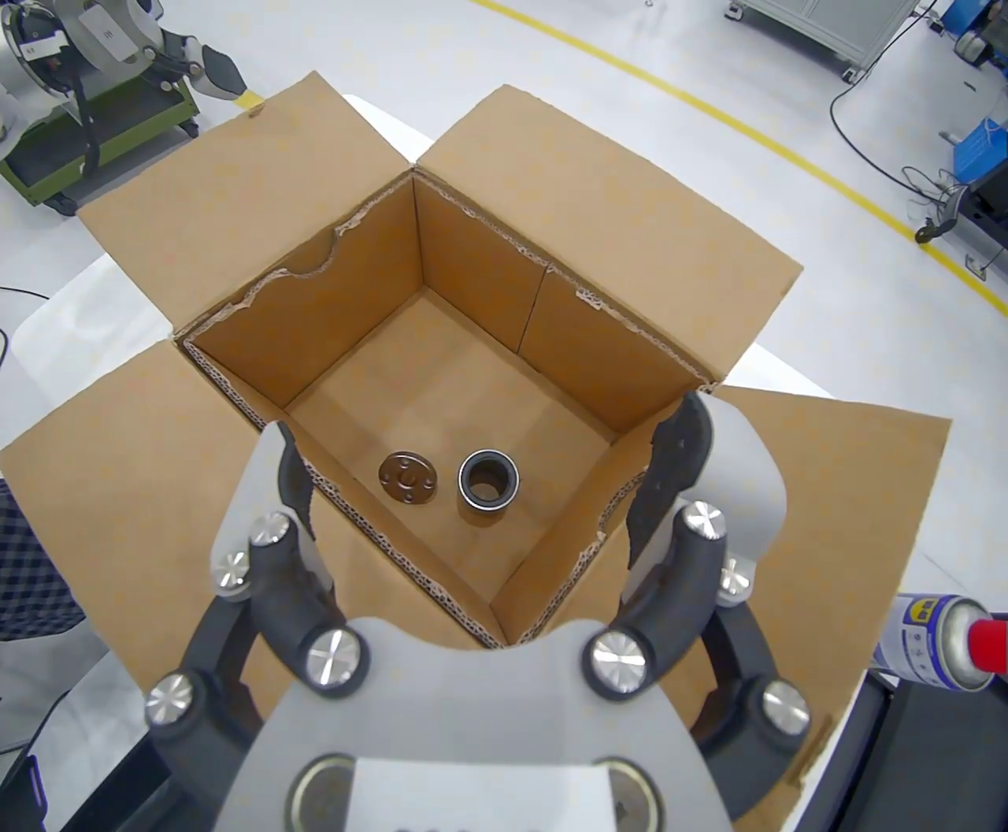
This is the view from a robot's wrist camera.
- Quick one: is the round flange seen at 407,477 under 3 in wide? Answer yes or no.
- Yes
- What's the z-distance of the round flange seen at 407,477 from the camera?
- 13.9 in
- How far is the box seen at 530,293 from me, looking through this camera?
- 13.2 in
